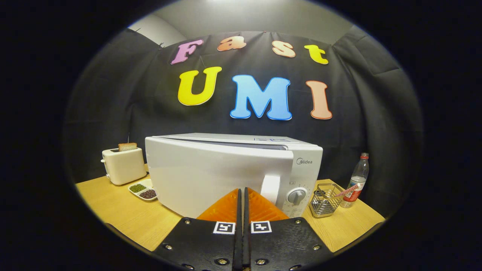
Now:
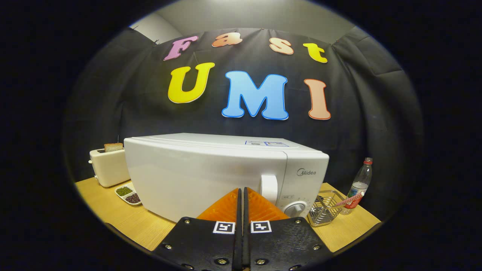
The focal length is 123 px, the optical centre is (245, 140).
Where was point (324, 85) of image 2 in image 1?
[325, 86]
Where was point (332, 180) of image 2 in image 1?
[335, 177]
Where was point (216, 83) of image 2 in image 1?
[224, 86]
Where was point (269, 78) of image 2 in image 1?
[273, 81]
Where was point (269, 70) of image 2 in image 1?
[273, 73]
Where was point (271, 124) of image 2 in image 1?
[276, 124]
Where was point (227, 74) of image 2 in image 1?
[234, 78]
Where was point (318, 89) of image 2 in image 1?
[319, 90]
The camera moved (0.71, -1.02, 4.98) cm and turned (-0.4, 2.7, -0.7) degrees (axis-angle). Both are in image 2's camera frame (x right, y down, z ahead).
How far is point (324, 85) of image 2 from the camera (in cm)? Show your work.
In image 1: (325, 86)
Lens distortion: too large to triangulate
Depth by eye ≈ 58.2 cm
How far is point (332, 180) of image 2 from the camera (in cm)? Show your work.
In image 1: (335, 177)
Lens distortion: too large to triangulate
Depth by eye ≈ 58.5 cm
